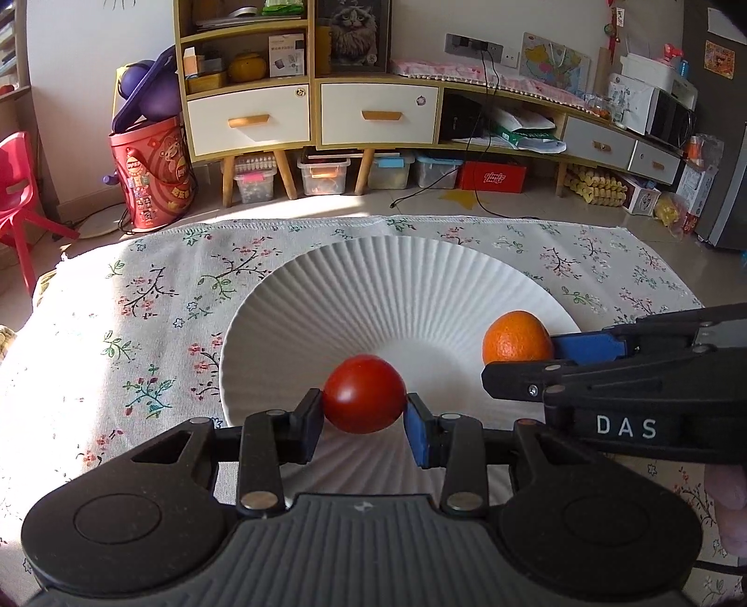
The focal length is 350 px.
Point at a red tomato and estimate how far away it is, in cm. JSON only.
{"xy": [364, 395], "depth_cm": 13.7}
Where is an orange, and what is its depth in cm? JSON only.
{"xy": [517, 335], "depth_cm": 15.6}
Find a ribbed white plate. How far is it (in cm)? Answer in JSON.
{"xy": [419, 304], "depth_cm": 23.7}
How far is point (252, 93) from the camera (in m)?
0.798
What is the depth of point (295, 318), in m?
0.205
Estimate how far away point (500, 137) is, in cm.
107.0
